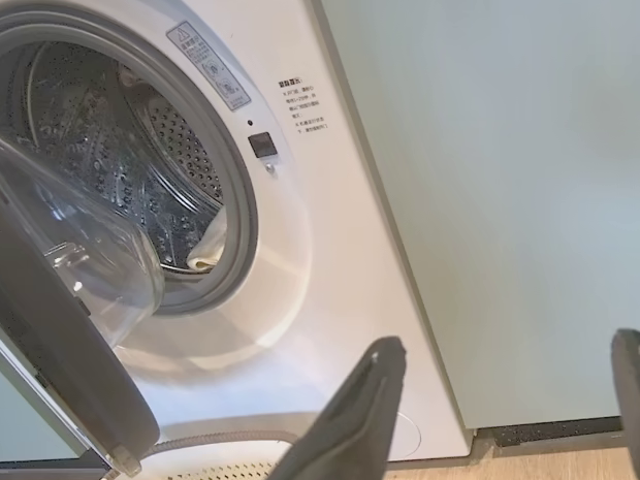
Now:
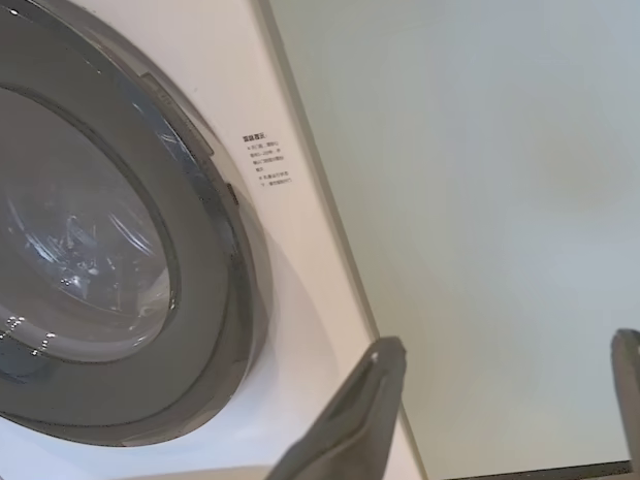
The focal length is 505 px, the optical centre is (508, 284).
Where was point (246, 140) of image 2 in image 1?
[281, 86]
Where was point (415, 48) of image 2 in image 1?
out of view
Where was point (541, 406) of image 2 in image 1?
[577, 355]
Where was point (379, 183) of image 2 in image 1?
[413, 126]
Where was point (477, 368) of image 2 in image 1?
[513, 316]
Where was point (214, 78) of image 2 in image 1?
[248, 23]
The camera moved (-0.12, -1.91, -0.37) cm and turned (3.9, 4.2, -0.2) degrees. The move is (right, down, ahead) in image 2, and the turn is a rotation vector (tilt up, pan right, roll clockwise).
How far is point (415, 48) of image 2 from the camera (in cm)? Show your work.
Match in image 1: out of view, so can't triangulate
Estimated depth: about 39.6 cm
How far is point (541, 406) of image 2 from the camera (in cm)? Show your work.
Match in image 1: (577, 355)
Lens distortion: small
Corrected for the turn = (577, 355) rotated by (-3.9, -4.2, 0.2) degrees = (540, 390)
Disparity in y = 390 - 406 = -16 px
Pixels from centre = 390 - 284 = 106 px
Depth = (focal length * move down - pixels from centre * move ahead) / disparity = (505 * (-1.91) - 106 * (-0.37)) / (-16) = (-964.55 - (-39.22)) / (-16) = -925.33 / (-16) = 57.8 cm
